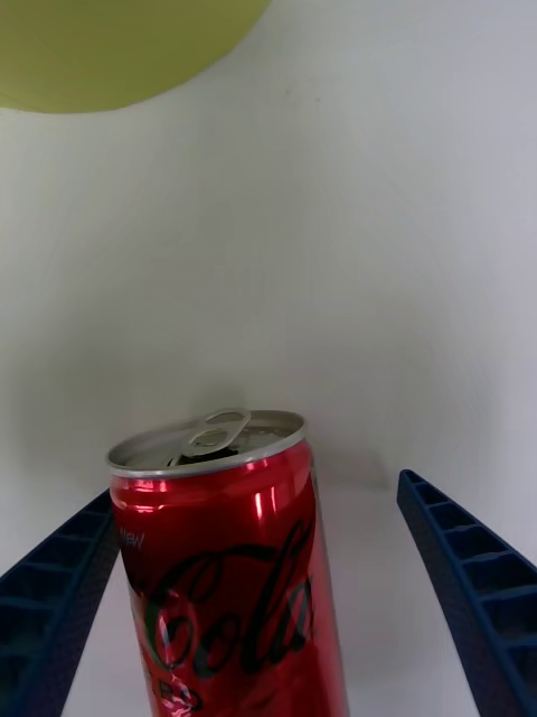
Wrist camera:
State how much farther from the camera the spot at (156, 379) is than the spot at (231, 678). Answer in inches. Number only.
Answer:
1.9
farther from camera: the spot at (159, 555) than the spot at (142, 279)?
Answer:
No.
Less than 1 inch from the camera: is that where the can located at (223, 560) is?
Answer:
No.
